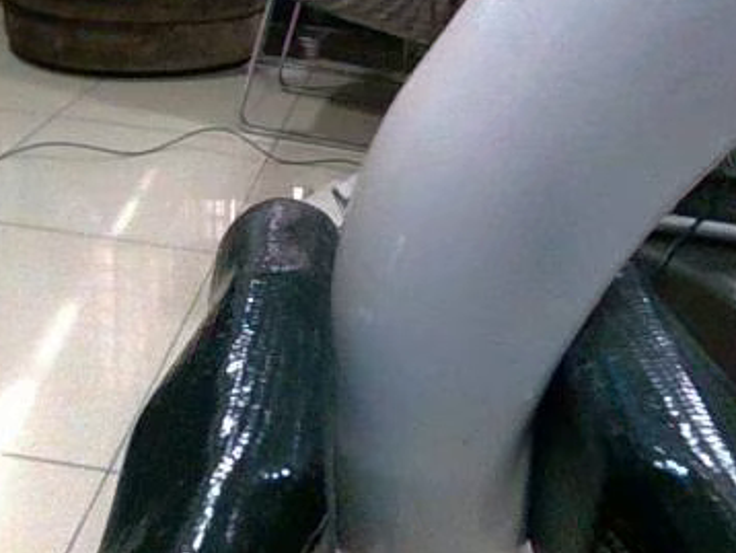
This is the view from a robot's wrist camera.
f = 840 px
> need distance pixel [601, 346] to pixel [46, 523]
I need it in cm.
94 cm.
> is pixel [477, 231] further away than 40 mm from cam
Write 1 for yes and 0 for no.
1
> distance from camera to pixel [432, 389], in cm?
7 cm.
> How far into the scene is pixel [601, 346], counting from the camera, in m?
0.07 m.
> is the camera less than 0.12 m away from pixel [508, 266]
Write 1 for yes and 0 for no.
1
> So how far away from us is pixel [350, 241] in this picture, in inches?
3 in.
